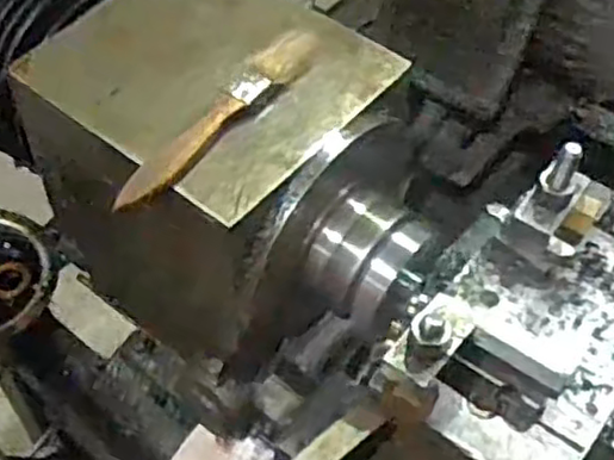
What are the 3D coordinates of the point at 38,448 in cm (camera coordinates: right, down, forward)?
(-22.7, 18.5, 68.8)

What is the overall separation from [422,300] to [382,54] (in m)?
0.141

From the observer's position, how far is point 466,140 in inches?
28.80

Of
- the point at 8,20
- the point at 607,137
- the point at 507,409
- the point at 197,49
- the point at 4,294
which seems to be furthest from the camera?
the point at 607,137

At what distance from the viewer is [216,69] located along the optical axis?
0.498 m

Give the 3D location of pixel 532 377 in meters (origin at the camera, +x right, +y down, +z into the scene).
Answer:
(0.120, 0.078, 0.443)

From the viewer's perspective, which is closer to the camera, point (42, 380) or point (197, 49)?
point (197, 49)

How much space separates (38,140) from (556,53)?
15.72 inches

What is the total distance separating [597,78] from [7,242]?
501 millimetres

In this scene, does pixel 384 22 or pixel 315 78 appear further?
pixel 384 22

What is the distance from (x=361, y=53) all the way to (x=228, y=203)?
0.129 m

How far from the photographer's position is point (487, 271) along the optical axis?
50.7 cm

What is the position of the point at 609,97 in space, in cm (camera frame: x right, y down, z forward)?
(24.4, -10.7, 67.4)

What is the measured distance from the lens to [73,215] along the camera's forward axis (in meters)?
0.558

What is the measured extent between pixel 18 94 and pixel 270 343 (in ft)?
0.733

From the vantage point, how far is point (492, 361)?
0.455 m

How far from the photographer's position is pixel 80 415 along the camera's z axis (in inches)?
28.63

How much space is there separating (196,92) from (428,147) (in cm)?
29.4

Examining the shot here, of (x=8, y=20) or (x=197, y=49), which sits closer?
(x=197, y=49)

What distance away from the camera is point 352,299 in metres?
0.453

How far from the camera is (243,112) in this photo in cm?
43.4

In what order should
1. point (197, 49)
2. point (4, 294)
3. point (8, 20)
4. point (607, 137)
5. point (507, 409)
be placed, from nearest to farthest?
point (507, 409)
point (197, 49)
point (8, 20)
point (4, 294)
point (607, 137)

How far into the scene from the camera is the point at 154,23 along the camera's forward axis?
48.9cm
